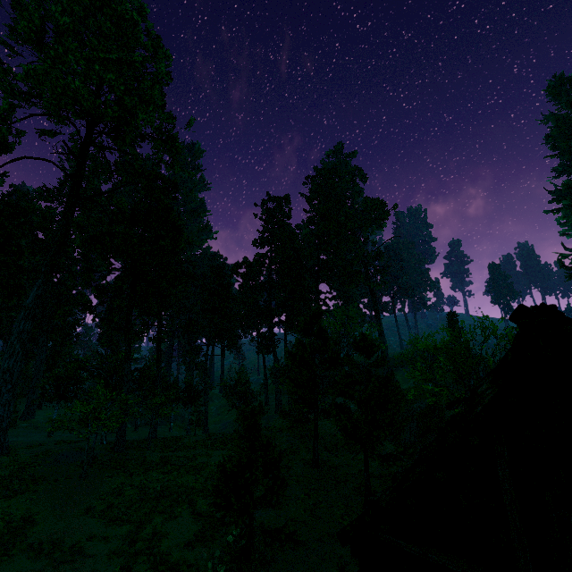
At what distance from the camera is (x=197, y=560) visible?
11664mm

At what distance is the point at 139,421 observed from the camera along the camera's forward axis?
42344 millimetres

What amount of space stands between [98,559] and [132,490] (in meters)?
6.81

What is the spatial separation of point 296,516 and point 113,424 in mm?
12805

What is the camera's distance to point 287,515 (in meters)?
14.9

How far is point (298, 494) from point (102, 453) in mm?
16769

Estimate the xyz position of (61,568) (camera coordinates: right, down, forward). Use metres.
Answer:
(-8.87, 11.16, 11.28)

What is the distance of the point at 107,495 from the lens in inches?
680

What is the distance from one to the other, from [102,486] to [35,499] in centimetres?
324

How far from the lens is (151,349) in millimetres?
78625

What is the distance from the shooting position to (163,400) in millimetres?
26750

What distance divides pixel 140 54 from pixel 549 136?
282 feet

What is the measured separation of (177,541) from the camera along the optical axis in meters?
12.9

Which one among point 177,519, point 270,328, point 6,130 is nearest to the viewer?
point 177,519

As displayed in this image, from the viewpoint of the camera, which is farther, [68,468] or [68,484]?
[68,468]

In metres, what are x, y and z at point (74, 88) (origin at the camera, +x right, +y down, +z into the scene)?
(-16.77, -15.63, 22.69)

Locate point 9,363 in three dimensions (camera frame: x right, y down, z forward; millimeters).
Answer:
(-22064, 6167, 22812)

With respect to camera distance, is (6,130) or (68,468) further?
(6,130)

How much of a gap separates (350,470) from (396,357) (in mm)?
25342

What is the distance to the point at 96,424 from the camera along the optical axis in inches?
735

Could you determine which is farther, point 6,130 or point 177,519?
point 6,130

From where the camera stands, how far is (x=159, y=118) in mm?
30625

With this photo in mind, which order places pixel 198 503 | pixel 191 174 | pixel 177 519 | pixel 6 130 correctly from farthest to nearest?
pixel 191 174 → pixel 6 130 → pixel 198 503 → pixel 177 519
